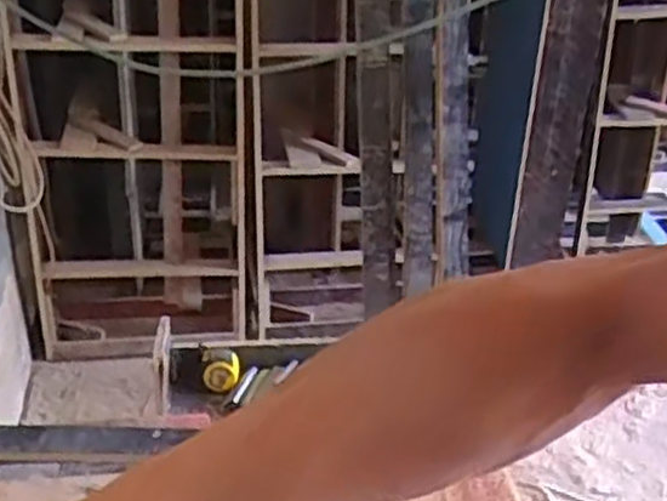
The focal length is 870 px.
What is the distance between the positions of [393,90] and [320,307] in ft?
2.798

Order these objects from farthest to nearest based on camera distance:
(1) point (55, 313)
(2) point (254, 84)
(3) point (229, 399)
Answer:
(1) point (55, 313) > (2) point (254, 84) > (3) point (229, 399)

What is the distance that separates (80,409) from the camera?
7.400ft

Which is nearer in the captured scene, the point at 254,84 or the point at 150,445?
the point at 150,445

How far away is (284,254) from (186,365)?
109.9cm

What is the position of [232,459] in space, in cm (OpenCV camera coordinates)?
(-3.6, 7.5, 31.1)

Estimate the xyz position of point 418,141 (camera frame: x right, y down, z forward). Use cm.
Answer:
(21.0, -26.7, 214.9)

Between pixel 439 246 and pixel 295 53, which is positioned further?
pixel 439 246

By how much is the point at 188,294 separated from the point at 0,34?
0.870 metres

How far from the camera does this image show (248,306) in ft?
8.169

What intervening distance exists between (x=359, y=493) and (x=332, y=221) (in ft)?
7.058

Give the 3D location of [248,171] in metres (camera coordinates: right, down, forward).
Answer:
(-0.215, -0.198, 2.204)

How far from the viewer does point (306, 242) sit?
97.24 inches

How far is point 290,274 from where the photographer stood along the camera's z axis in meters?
2.542

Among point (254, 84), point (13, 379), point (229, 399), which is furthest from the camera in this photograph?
point (13, 379)

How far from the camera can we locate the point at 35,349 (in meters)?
2.372

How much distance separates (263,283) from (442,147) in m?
0.661

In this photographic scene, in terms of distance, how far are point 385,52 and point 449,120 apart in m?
0.338

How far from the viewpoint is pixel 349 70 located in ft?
6.104

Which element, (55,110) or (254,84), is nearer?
(254,84)

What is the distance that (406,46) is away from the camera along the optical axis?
1.892 meters

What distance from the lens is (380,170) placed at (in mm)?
2114

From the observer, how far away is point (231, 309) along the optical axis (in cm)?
248.9
